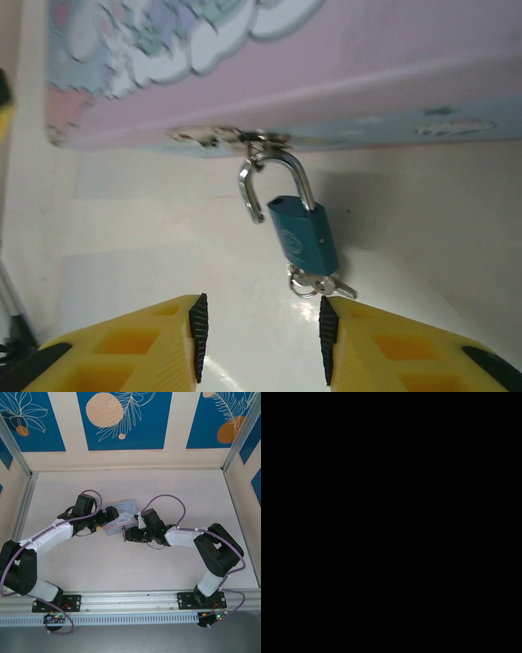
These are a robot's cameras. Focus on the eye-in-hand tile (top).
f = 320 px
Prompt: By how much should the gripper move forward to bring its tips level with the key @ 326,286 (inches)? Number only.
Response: 1.1

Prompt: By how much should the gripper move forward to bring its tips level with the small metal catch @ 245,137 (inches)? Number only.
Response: 0.5

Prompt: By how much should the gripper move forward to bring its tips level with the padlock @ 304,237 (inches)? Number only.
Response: 0.9

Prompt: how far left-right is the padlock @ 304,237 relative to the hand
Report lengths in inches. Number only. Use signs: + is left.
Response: -0.5

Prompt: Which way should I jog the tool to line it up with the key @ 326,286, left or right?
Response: right

